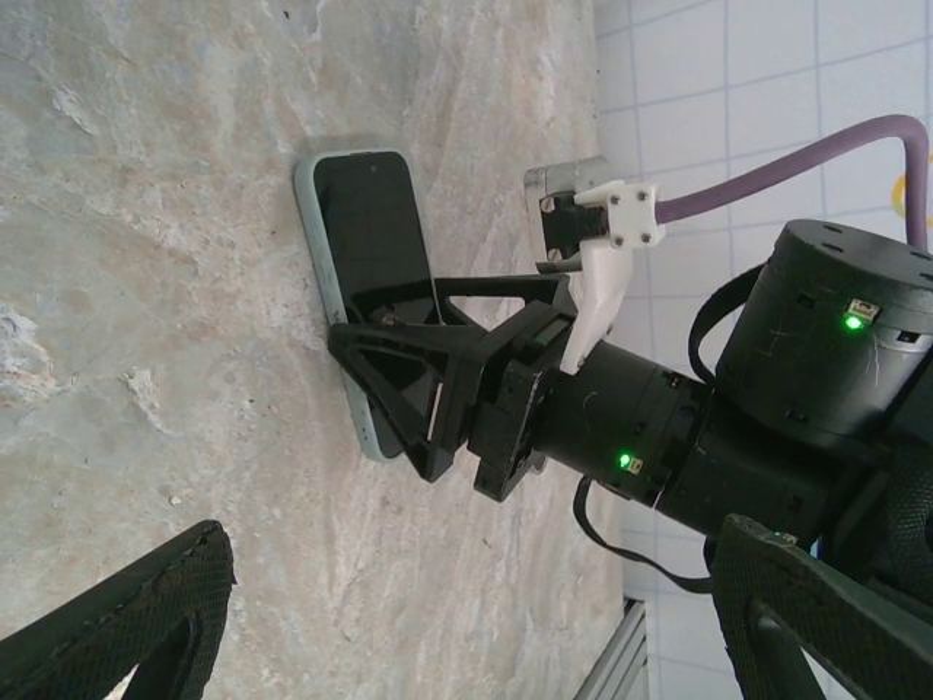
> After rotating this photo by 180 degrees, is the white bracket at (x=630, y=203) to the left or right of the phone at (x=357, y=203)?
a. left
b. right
a
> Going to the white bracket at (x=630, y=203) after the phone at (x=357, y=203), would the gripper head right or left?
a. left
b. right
b
